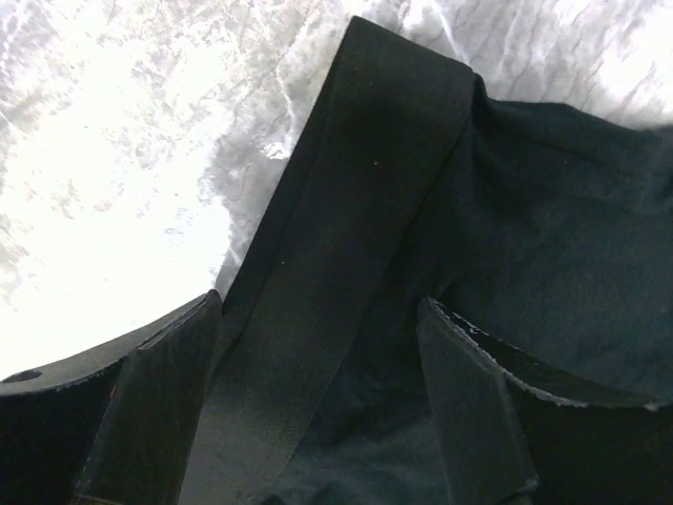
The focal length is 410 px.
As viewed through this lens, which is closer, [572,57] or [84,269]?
[572,57]

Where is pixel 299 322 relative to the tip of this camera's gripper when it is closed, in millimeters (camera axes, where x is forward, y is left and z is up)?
(1, 7, -7)

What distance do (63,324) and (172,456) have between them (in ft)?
0.285

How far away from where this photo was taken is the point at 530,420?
0.063 metres

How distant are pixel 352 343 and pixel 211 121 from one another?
0.091 meters

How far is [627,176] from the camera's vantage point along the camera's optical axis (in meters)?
0.130

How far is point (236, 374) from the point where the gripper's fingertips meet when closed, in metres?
0.043

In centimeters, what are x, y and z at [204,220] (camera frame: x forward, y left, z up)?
(14.4, 4.6, 1.2)

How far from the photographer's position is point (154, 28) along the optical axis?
0.125m

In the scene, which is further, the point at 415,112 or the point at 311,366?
the point at 311,366

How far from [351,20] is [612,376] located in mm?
153

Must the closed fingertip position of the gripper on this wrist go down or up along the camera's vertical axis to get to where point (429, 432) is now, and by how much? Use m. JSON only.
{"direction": "down", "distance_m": 0.051}

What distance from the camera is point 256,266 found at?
0.484ft

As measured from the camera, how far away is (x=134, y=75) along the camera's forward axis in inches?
5.08

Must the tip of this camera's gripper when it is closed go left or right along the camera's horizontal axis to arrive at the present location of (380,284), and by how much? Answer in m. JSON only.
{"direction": "right", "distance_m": 0.022}

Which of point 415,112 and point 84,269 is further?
point 84,269

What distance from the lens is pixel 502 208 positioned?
13.6 cm

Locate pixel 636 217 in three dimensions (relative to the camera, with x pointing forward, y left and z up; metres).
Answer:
(0.134, -0.100, 0.013)

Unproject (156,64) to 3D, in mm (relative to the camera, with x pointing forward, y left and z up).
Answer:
(128, 56, 60)

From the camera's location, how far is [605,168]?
13.0cm

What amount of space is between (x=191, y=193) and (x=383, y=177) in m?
0.065

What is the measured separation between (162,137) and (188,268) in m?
0.047

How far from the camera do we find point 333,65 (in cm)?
12.7

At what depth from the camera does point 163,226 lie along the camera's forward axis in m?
0.145
